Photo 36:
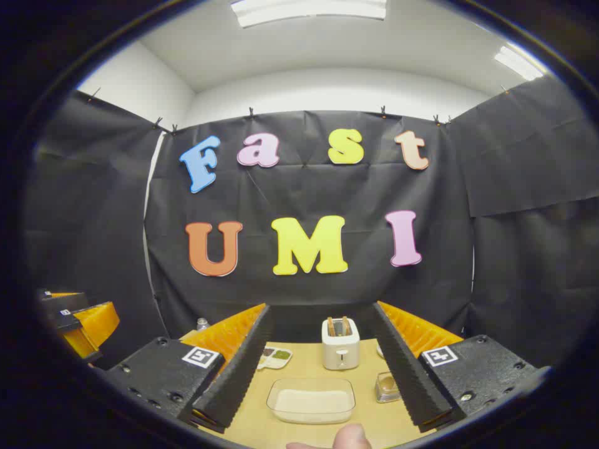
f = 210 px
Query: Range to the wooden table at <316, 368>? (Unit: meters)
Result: 0.560
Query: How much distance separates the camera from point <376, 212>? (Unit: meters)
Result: 0.983
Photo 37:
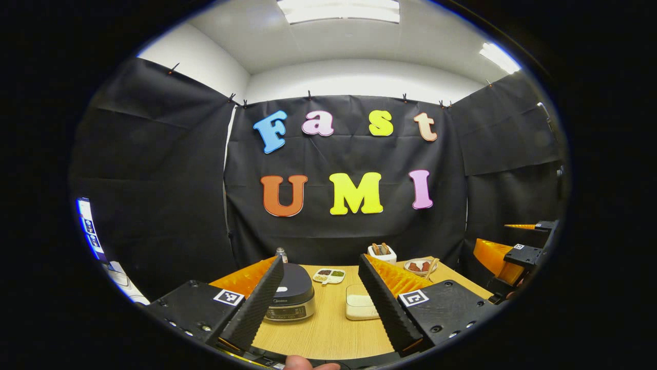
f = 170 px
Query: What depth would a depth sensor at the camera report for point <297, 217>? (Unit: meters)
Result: 1.017
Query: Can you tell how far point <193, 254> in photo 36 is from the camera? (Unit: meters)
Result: 0.940
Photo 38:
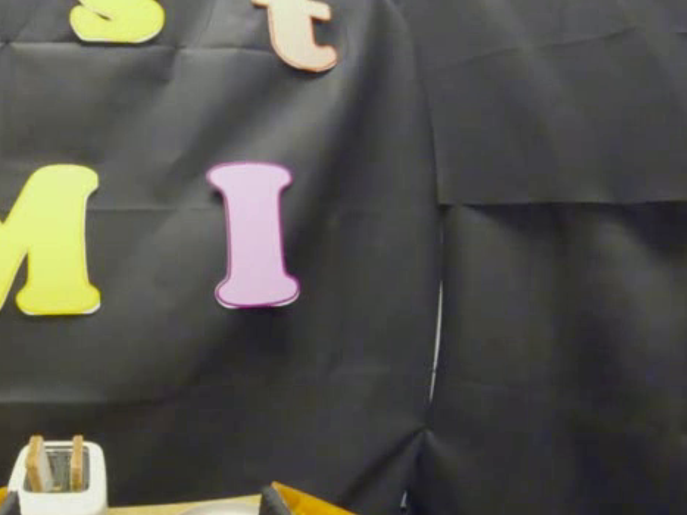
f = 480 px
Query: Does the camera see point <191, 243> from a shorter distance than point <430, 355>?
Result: yes
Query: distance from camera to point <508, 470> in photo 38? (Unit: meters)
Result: 0.913
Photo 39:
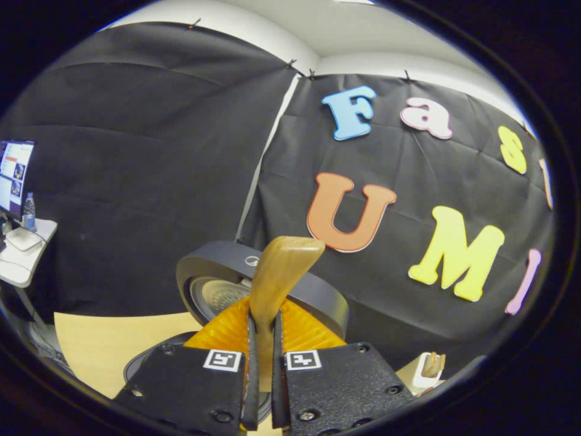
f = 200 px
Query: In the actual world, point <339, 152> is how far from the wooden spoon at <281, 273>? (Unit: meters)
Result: 0.766
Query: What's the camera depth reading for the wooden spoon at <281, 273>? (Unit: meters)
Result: 0.099
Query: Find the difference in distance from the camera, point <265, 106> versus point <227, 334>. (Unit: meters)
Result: 0.849
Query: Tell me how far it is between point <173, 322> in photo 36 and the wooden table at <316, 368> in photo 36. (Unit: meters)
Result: 0.860
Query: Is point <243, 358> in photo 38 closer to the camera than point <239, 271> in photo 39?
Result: no
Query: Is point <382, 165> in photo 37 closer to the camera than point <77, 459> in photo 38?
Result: no
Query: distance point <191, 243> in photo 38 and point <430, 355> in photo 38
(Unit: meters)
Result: 0.644
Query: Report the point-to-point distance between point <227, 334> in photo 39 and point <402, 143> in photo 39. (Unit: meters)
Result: 0.880
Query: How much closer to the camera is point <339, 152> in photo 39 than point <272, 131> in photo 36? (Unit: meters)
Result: 0.339
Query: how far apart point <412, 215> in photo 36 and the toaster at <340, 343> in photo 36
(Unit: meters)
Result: 0.791
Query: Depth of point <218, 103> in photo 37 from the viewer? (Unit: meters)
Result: 0.887
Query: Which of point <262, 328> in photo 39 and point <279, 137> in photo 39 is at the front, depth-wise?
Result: point <262, 328> in photo 39
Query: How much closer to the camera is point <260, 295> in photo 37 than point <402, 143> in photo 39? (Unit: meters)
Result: 0.582
